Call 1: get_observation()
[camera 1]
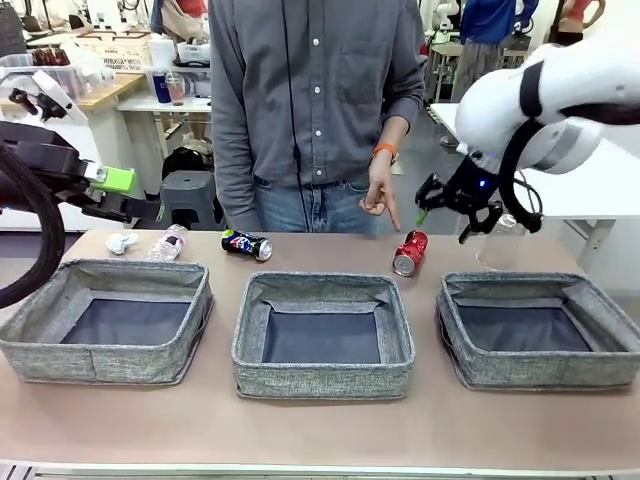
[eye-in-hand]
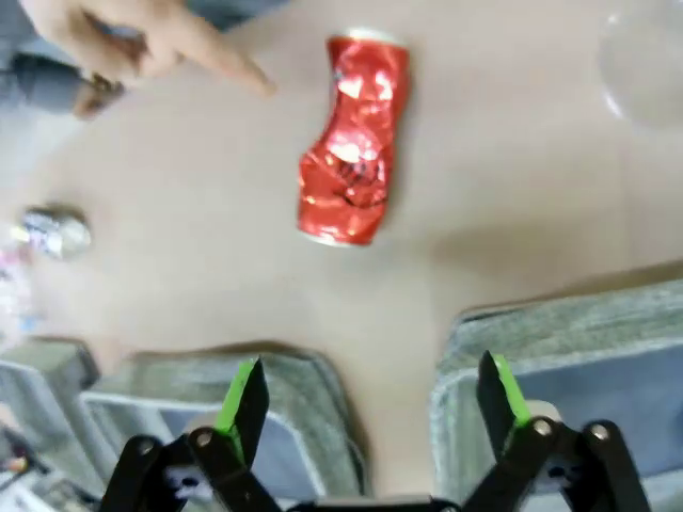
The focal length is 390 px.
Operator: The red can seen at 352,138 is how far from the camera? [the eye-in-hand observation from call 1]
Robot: About 211 millimetres from the camera.
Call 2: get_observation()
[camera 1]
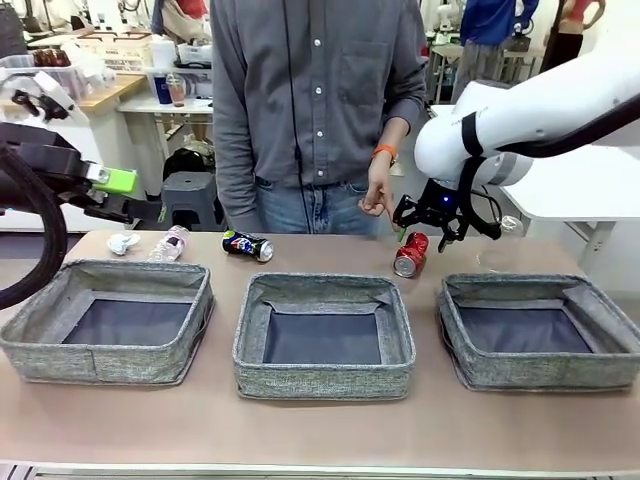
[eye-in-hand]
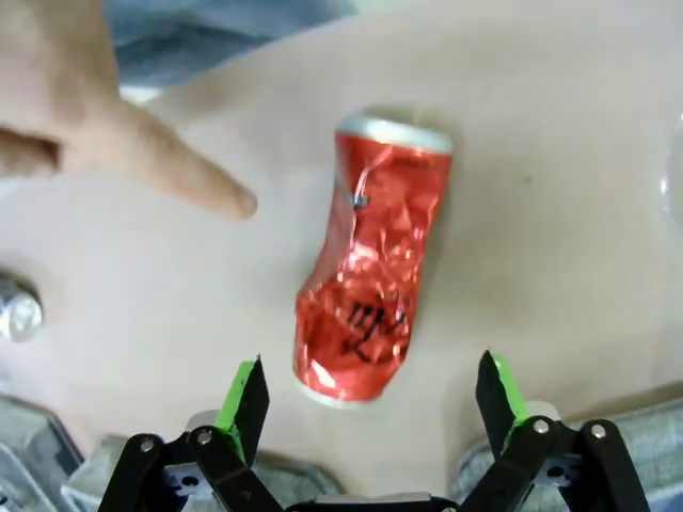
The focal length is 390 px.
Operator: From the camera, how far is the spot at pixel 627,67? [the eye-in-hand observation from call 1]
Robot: I'd estimate 175 millimetres.
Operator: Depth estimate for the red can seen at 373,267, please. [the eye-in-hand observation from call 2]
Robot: Around 156 millimetres.
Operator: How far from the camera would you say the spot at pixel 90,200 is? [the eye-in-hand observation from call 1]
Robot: Roughly 372 millimetres.
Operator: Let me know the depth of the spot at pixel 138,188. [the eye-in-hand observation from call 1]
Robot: The camera is 338 millimetres from the spot at pixel 138,188.
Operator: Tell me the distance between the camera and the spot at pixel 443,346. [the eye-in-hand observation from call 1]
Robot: It's roughly 276 millimetres from the lens.
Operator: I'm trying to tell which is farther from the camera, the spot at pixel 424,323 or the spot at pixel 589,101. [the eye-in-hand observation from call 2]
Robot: The spot at pixel 424,323 is further away.
